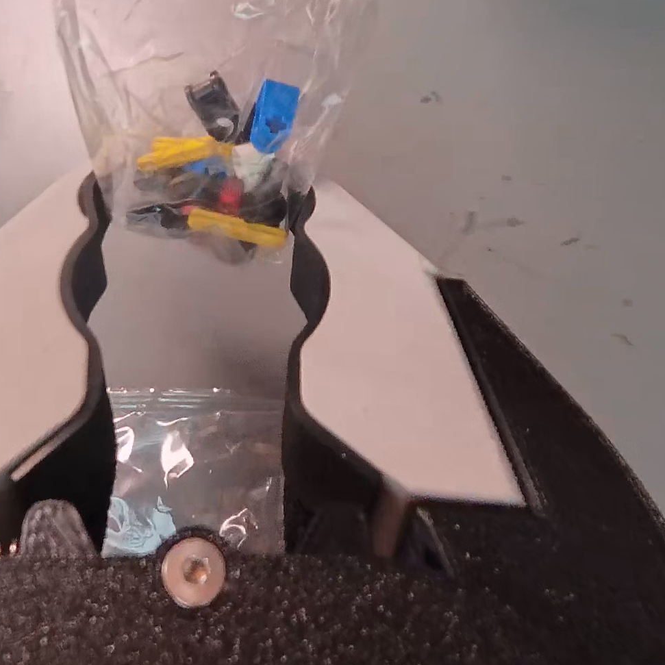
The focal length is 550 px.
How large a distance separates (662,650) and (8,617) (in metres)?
0.059

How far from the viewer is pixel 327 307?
9.1 centimetres

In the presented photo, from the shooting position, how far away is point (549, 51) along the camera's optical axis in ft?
0.654

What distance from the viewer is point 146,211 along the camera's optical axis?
11.3 cm

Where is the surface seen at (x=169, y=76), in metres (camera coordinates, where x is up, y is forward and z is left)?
(0.055, 0.105, 0.035)

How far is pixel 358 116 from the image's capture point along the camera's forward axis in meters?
0.192

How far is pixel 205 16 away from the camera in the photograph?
0.631ft

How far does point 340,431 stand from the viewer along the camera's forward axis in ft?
0.246

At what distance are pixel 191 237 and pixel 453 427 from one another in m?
0.070

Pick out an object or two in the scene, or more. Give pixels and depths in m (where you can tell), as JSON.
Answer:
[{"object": "small clear bag", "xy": [207, 130]}, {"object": "worktop", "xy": [548, 130], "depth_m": 0.192}]

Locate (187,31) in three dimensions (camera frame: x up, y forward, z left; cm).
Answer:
(6.3, 10.2, 3.0)

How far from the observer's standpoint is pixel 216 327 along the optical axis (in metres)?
0.173

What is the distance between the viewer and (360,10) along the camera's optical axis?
201 mm
